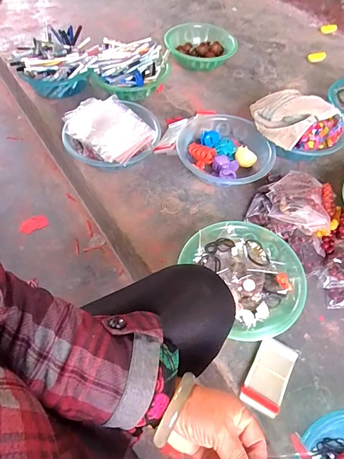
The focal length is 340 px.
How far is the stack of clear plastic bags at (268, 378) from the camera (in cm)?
59.8
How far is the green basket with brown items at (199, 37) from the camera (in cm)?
113.2
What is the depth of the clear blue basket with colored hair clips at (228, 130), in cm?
86.3
